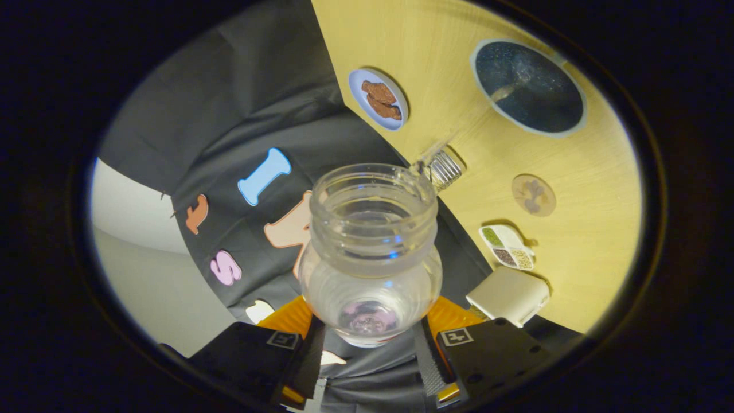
Give the range difference of point column 441, row 123 relative to point column 335, row 299. Use cm.
21.1
Camera-wise, point column 438, row 143 or point column 299, row 331, which is closer?
point column 299, row 331
What distance separates point column 451, row 116 from the camera? Use cm.
25.8
Work out how far point column 479, row 158 is from the camera's viewpoint. Use cm.
27.9
please estimate depth for point column 334, row 150
Use cm.
71.1
